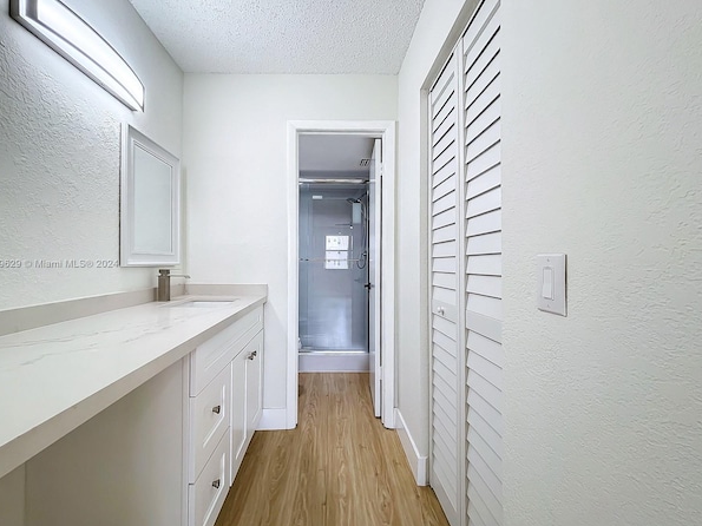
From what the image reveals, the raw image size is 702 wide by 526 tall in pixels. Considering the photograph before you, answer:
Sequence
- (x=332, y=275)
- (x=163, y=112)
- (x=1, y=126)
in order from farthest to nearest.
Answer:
(x=332, y=275) > (x=163, y=112) > (x=1, y=126)

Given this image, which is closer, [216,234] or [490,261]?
[490,261]

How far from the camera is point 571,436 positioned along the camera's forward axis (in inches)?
25.2

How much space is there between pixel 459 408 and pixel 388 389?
3.52 feet

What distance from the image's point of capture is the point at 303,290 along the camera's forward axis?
381 cm

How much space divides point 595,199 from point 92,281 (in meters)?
1.70

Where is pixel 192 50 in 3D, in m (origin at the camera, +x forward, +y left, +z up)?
(2.09, 0.93, 1.25)

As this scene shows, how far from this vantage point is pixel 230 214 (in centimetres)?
234

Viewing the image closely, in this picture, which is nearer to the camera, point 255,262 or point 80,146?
point 80,146

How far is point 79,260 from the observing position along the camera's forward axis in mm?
1375

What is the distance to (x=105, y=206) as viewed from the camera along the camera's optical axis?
1533 mm

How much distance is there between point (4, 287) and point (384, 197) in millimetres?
1887

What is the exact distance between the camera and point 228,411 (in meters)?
1.49

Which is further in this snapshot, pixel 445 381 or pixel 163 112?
pixel 163 112

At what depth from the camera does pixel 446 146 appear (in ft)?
4.99

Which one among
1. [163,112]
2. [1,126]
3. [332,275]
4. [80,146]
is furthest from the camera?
[332,275]

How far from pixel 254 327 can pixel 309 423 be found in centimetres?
83

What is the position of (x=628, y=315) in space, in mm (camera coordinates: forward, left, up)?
(519, -396, -75)

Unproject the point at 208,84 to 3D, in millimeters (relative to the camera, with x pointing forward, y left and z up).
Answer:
(2337, 937, 1172)

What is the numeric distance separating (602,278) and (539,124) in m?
0.35

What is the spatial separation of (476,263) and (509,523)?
707mm

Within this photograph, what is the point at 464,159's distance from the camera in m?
1.31

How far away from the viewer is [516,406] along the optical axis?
832 mm
